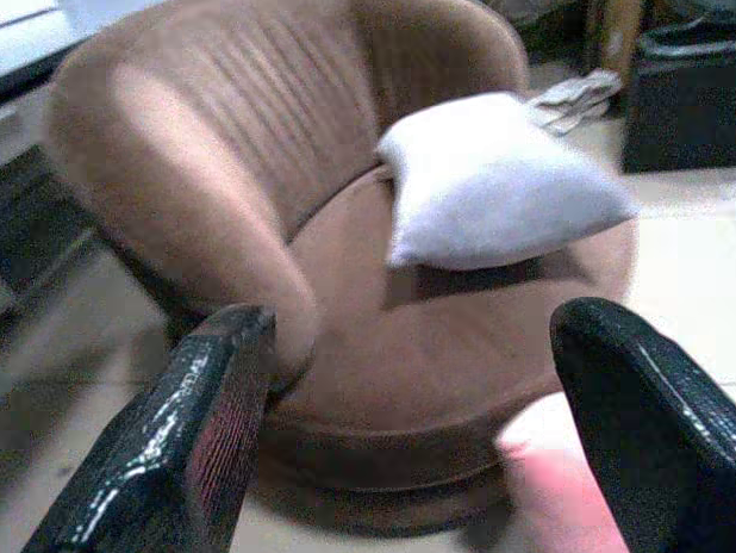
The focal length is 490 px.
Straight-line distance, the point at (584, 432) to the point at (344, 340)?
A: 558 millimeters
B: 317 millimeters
A
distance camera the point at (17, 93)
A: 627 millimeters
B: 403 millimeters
A
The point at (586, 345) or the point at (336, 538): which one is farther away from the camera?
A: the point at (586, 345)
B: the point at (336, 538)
B
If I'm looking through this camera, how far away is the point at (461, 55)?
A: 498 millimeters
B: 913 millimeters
B
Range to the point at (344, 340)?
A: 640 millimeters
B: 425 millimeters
A
